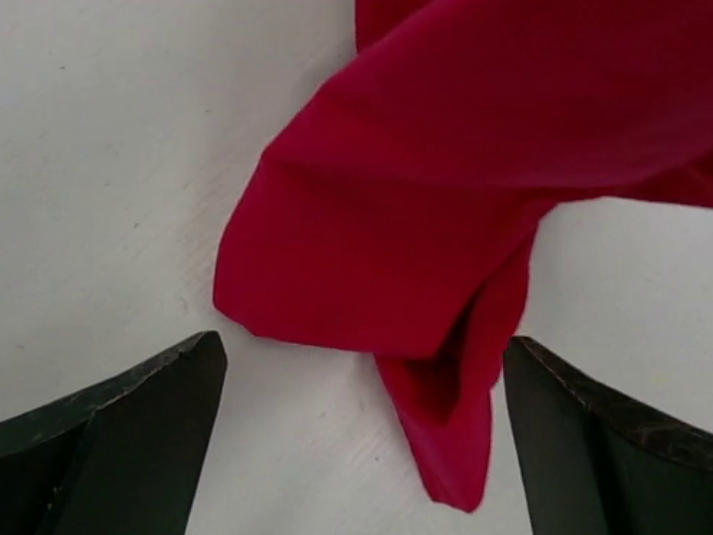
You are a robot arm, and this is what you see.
point (114, 494) camera range = 9 cm
range point (224, 7) to point (705, 227) = 29 cm
estimated depth of point (705, 227) = 32 cm
more distant: point (308, 236) or point (213, 248) = point (213, 248)
measured depth of point (555, 276) = 30 cm
point (488, 414) distance from viewpoint = 27 cm
point (224, 7) depth (from camera) = 28 cm
